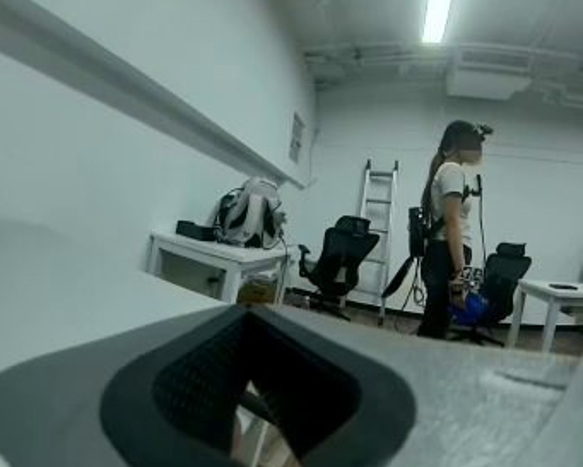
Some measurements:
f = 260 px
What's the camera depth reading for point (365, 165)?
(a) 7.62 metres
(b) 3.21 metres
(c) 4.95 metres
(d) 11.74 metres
b
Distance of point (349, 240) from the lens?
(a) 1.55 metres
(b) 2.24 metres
b
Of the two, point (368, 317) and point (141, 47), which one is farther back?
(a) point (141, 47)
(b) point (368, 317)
b
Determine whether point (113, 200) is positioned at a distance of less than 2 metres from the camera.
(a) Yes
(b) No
a
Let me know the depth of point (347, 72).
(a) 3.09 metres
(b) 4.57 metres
a
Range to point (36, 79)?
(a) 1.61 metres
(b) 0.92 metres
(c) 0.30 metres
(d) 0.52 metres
d
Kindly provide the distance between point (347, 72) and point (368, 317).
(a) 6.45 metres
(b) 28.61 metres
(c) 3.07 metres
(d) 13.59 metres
c
